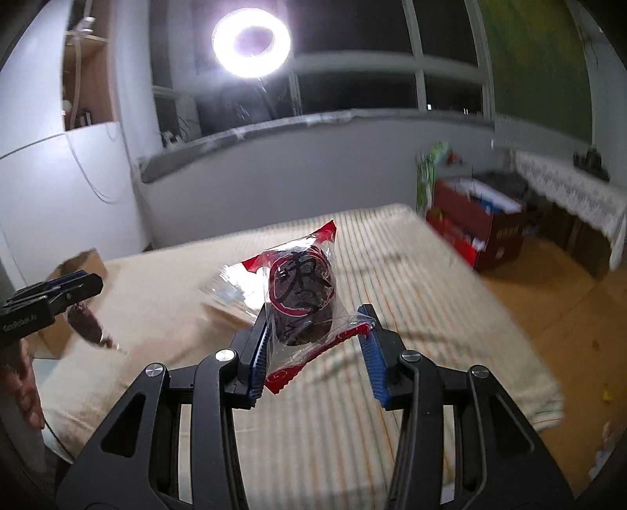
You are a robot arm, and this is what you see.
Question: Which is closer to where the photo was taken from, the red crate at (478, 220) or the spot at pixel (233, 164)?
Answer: The red crate at (478, 220).

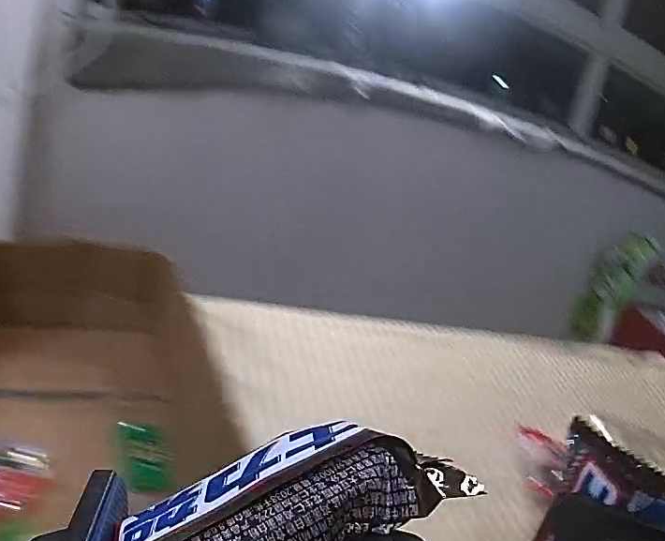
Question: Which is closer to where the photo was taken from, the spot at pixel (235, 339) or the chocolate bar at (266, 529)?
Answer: The chocolate bar at (266, 529).

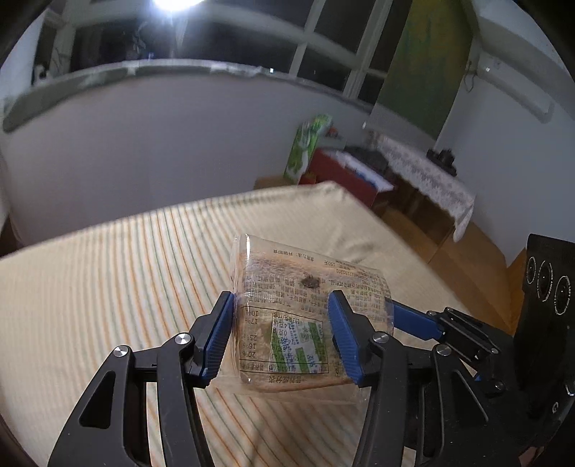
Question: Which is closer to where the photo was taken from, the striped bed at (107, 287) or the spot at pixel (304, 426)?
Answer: The spot at pixel (304, 426).

